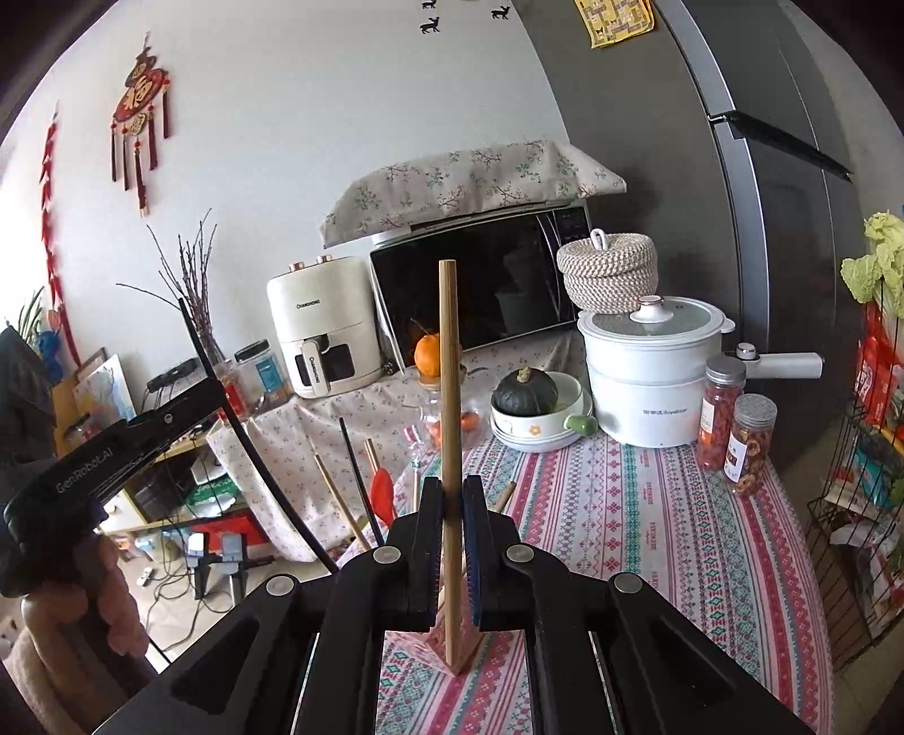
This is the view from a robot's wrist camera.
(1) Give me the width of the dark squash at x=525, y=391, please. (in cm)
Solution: 9.8 centimeters.
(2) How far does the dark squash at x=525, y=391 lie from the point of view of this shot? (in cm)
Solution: 52.6 centimeters.
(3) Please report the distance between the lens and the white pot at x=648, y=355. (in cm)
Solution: 38.6 centimeters.
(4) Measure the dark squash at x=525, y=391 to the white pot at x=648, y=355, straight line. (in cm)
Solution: 19.8 centimeters.
